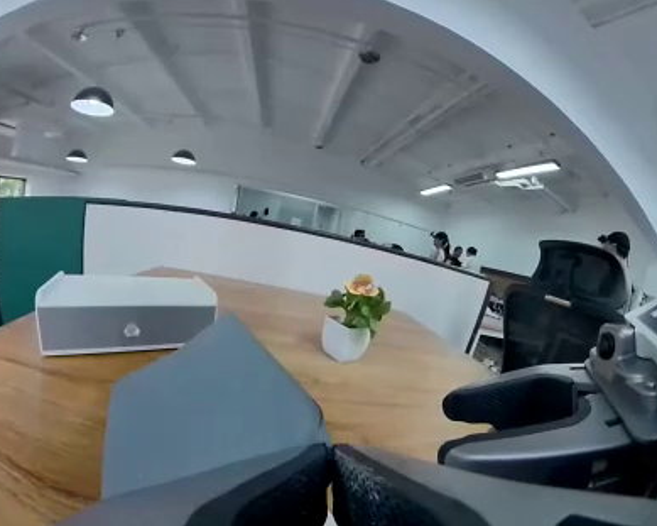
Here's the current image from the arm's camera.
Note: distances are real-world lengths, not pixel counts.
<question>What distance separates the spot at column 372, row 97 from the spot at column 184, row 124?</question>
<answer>roughly 372.2 cm</answer>
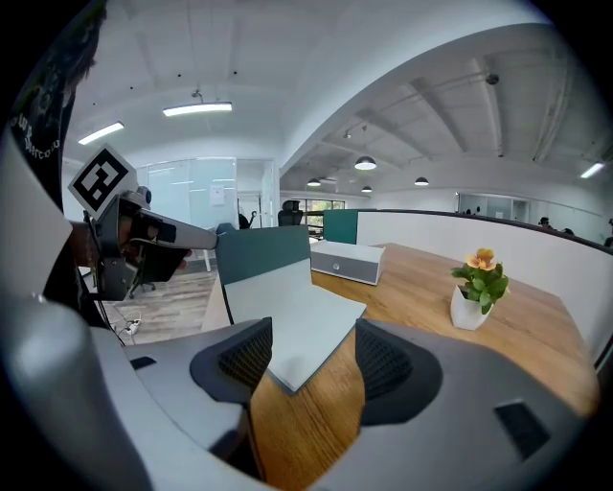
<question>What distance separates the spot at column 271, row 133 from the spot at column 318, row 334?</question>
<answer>roughly 420.2 cm</answer>
